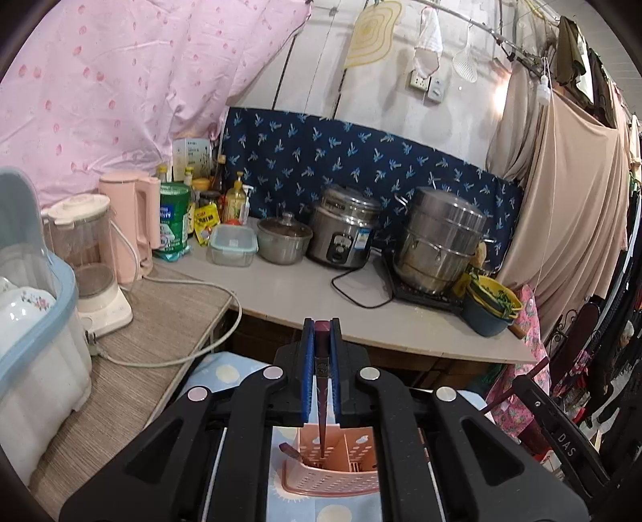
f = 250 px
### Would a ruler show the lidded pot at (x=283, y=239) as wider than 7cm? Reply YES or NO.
YES

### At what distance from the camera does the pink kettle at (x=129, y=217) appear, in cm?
I'd say 40.2cm.

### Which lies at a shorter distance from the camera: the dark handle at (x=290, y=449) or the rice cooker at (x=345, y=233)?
The nearer one is the dark handle.

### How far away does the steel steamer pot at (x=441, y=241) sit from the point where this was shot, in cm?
Roughly 69.4cm from the viewpoint.

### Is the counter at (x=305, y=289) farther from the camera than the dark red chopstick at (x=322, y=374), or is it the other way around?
The counter, I'd say.

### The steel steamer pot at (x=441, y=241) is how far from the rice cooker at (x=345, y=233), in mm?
That's roughly 312mm.

